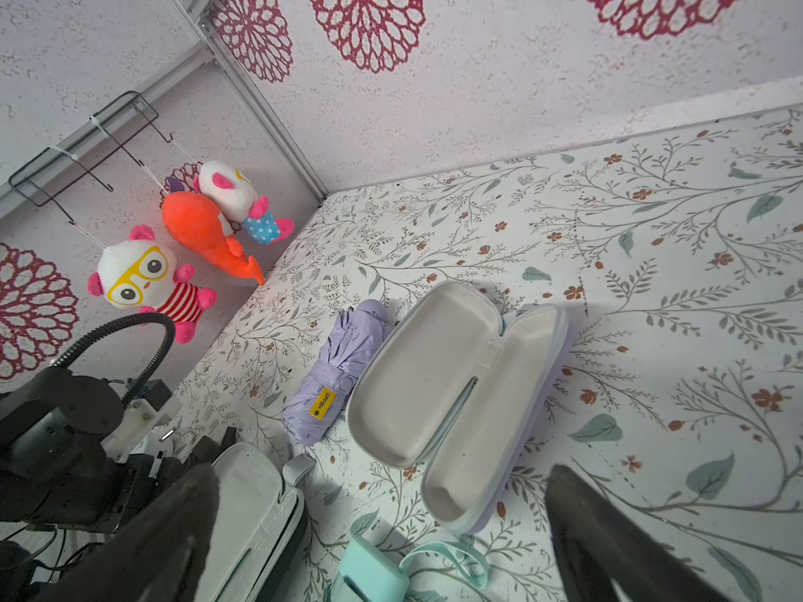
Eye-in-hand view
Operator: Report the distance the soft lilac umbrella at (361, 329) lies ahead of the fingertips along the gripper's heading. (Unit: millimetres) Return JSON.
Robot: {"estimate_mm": 273}
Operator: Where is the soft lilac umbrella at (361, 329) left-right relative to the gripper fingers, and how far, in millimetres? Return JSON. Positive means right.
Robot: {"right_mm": -27}
